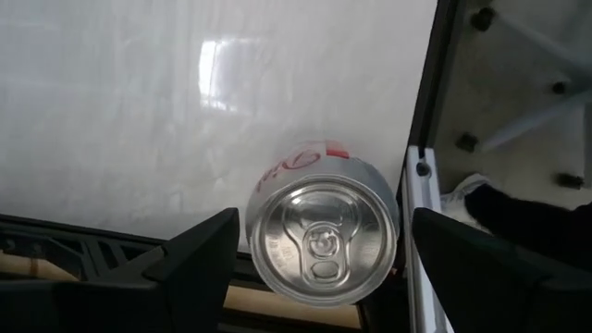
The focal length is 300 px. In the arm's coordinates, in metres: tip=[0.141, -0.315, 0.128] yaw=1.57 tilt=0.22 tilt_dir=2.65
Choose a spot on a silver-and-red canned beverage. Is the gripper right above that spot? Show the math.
Silver-and-red canned beverage: at (324, 211)
Spot straight below the gripper: (325, 221)
Gap right in the picture ~ 0.000 m
Gap up in the picture ~ 0.004 m
Picture right, in the arm's axes = (cos(yaw), sin(yaw)) = (cos(1.57), sin(1.57)) = (0.001, 1.000)
Picture up, in the arm's axes = (-sin(yaw), cos(yaw)) = (-1.000, 0.001)
Move = gap right * picture right + gap up * picture up = 0.000 * (0.001, 1.000) + 0.004 * (-1.000, 0.001) = (-0.004, 0.000) m
New position = tip + move = (0.141, -0.315) + (-0.004, 0.000) = (0.137, -0.315) m
Distance to move = sqrt((-0.004)**2 + 0.000**2) = 0.004 m
Lined up (within 0.02 m)? 0.004 < 0.02, so yes
